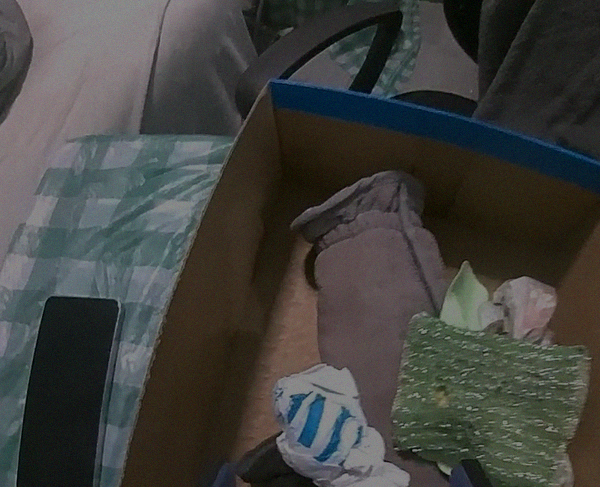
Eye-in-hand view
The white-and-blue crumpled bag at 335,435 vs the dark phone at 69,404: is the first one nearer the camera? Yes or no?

yes

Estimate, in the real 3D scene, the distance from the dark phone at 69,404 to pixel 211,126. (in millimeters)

945mm

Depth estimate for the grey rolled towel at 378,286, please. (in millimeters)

263mm

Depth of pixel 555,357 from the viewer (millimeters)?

208mm

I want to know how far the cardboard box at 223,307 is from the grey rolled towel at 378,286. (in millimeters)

95mm

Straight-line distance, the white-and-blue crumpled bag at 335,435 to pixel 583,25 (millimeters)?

592mm

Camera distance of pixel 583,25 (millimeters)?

476mm

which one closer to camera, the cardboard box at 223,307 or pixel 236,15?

the cardboard box at 223,307

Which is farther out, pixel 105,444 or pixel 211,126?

pixel 211,126

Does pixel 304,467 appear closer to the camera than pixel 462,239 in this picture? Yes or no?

yes

